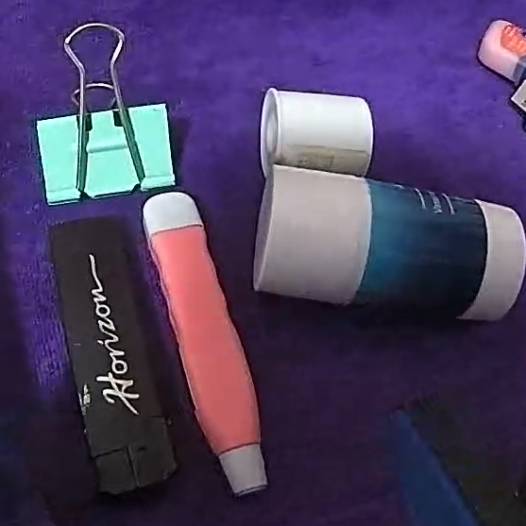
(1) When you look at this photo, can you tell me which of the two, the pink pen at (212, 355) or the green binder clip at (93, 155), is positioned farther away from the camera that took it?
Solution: The green binder clip.
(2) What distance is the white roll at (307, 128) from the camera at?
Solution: 17 centimetres.
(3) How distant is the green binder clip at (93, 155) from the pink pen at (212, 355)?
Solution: 7 centimetres.
